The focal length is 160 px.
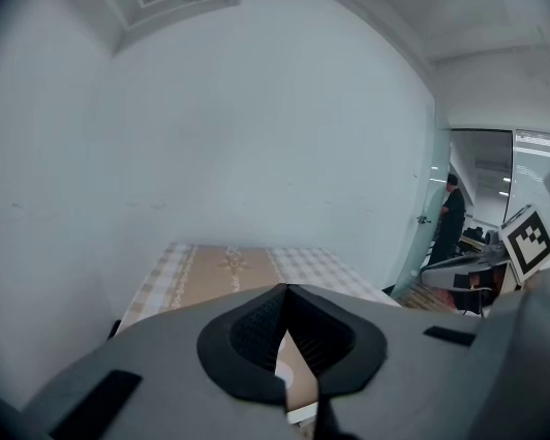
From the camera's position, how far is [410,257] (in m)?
1.428

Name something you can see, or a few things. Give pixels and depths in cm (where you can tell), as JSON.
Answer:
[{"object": "table", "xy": [227, 270], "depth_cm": 51.4}, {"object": "person", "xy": [452, 218]}]

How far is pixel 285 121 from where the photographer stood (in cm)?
68.6

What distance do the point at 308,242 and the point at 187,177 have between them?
71.3cm

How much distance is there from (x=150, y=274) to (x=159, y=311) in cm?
15.2

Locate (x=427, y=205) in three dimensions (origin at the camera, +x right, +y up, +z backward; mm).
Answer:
(1716, 142, -1302)

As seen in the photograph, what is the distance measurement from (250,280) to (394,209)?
4.261 ft

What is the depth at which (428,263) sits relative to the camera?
174.3 centimetres

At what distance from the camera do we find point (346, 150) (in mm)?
831

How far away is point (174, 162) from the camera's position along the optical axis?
1.942ft

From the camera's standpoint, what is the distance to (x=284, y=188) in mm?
772

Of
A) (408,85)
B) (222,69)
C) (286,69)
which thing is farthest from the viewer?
(408,85)

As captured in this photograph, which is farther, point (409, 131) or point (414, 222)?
point (414, 222)

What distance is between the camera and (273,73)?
598 millimetres

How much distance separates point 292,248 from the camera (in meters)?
0.762

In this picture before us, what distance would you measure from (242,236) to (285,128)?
0.576m

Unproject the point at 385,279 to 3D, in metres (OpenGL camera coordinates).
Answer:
(1.126, -0.638, -1.356)

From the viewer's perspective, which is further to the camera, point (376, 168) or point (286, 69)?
point (376, 168)
